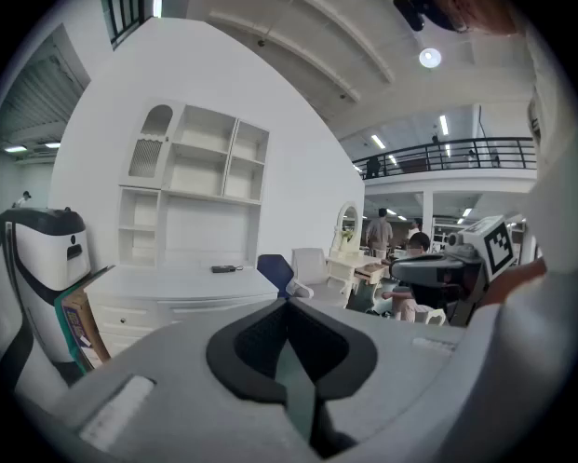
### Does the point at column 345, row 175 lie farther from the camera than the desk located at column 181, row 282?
Yes

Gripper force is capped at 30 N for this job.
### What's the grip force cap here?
The grip force is capped at 30 N.

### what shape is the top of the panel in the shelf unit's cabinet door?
Rounded arch

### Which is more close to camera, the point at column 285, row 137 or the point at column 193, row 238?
The point at column 193, row 238

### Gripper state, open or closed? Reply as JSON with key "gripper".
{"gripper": "closed"}

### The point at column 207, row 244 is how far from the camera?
1074 millimeters

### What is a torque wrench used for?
It tightens a bolt or nut to a set torque.

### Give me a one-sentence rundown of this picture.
A wide-angle view over a gripper shows a white desk with a shelf unit against a white wall, with chairs, people and a railed upper level off to the right.

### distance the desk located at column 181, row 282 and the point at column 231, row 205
739 millimeters

